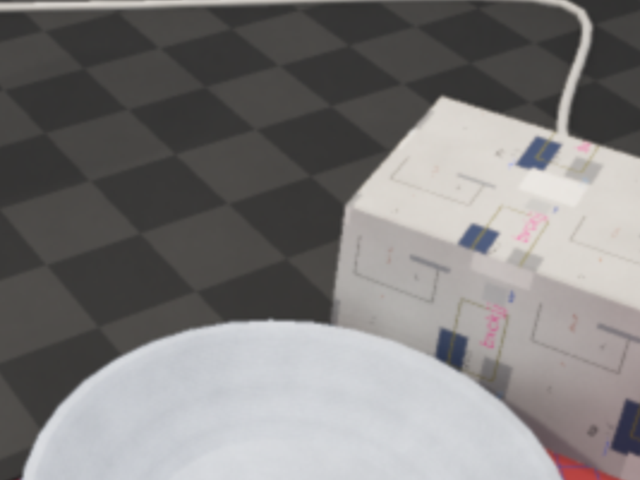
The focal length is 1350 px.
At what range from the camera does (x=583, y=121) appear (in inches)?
22.34

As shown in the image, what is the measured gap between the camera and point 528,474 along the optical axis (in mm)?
379

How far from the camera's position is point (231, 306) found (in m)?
0.451

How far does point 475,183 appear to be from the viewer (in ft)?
1.351

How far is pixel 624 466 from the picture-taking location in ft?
1.318
